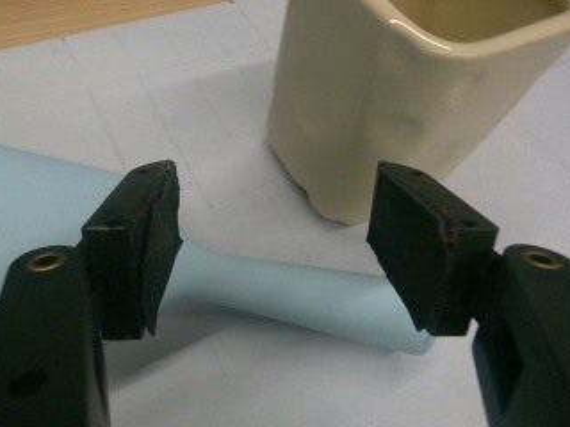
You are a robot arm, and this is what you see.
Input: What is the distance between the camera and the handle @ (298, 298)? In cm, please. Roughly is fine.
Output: It's about 15 cm away.
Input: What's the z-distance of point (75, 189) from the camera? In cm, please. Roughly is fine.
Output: Somewhere near 14 cm.
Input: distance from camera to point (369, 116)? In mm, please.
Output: The depth is 134 mm.
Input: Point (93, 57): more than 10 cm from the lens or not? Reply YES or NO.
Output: YES
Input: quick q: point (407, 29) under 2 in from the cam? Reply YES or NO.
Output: NO
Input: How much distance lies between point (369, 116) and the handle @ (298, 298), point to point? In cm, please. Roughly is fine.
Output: Roughly 7 cm in a straight line.
